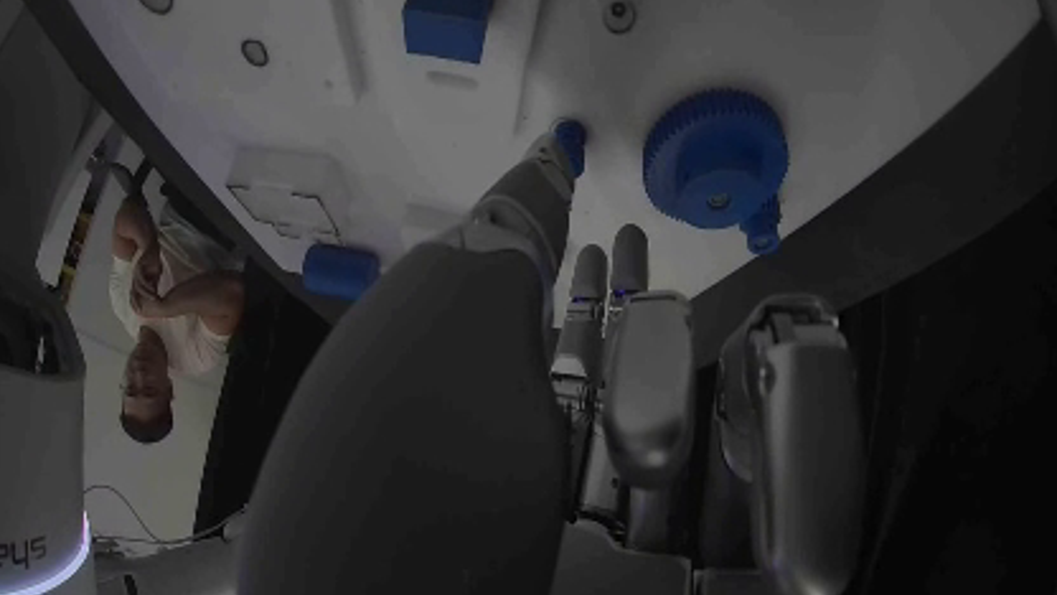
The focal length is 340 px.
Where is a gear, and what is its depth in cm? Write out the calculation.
Location: (715, 156)
Opposite edges: (705, 228), (725, 87)
Size in pixels = √((725 - 705)² + (228 - 87)²) = 142 px
Actual size ≈ 4.8 cm
Distance = focal length · actual size / size in pixels = 340 · 4.8 / 142 = 11.5 cm
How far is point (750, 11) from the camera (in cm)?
7.4
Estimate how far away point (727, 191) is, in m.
0.114
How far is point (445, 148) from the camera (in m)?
0.156
